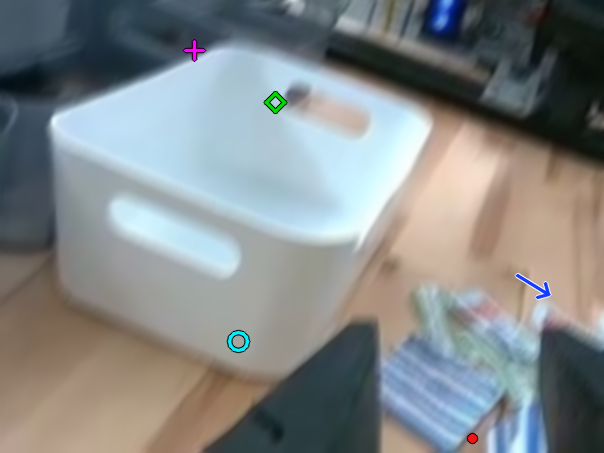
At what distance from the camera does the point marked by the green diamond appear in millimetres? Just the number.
481

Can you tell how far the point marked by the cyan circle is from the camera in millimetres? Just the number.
332

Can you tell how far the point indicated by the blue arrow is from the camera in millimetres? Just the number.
468

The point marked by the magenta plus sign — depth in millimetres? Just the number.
533

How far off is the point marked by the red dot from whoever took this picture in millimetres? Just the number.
337

